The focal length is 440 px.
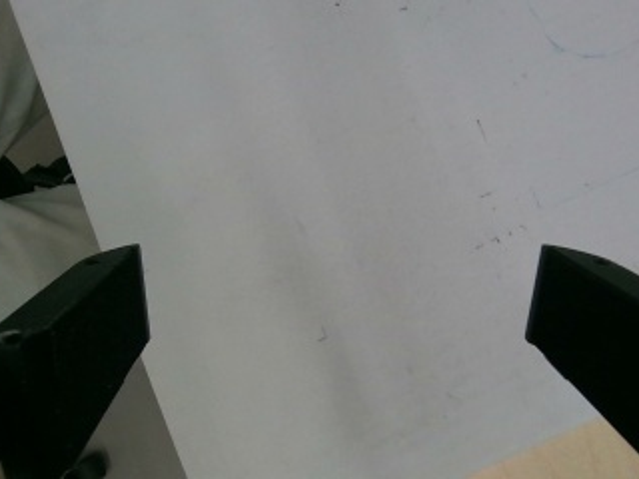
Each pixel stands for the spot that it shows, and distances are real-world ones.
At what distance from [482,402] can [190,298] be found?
17.9 cm

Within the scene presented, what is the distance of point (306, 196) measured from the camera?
25.8 centimetres

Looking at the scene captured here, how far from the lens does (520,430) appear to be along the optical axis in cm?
25.5

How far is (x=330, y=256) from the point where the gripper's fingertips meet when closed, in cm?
14.3

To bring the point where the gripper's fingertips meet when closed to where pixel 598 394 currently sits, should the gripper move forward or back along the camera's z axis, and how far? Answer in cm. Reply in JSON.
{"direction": "back", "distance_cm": 3.0}

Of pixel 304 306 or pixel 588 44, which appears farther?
pixel 588 44

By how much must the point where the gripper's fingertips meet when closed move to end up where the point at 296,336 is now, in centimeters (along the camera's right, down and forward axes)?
(-1.6, 5.0, 13.8)

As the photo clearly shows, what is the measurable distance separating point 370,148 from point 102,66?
17.0cm

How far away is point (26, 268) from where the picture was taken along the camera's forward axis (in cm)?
35.4

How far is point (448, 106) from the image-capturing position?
26.9 centimetres

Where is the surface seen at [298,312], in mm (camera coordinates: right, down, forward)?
(-13, 42, 252)

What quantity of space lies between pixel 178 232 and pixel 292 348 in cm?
9.5

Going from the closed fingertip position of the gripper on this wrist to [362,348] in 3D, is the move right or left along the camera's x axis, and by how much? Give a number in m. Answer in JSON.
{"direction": "right", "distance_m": 0.022}

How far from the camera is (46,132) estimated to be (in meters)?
0.87

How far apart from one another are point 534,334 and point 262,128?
20.0cm

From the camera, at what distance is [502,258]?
0.864 ft

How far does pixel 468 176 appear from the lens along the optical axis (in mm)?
266

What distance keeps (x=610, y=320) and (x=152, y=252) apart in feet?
0.74

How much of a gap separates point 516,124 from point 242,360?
0.712 feet

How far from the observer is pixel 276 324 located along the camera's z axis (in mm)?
250

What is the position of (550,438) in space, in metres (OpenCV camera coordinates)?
(0.132, 0.115, 0.256)

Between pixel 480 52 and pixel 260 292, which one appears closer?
pixel 260 292

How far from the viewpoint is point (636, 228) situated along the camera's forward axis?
271 mm

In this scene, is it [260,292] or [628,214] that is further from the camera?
[628,214]

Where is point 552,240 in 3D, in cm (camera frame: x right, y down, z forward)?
(13.9, 0.1, 26.6)
